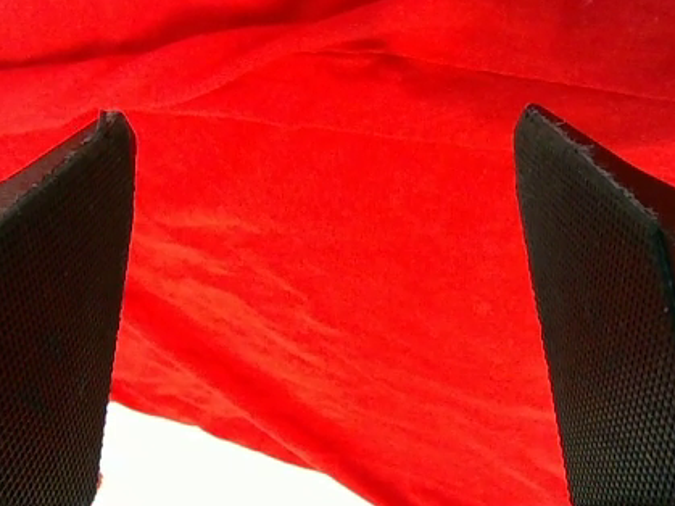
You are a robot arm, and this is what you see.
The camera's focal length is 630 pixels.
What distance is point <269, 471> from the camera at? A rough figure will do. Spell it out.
two hundred fifty-three millimetres

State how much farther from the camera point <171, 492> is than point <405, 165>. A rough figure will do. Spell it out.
ninety-one millimetres

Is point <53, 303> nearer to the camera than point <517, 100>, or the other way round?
point <53, 303>

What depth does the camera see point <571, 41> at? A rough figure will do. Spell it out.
one hundred sixty-one millimetres

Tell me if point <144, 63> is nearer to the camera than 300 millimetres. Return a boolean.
true

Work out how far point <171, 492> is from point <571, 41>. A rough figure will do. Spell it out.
two hundred forty-six millimetres

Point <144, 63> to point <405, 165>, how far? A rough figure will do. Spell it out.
ninety-nine millimetres

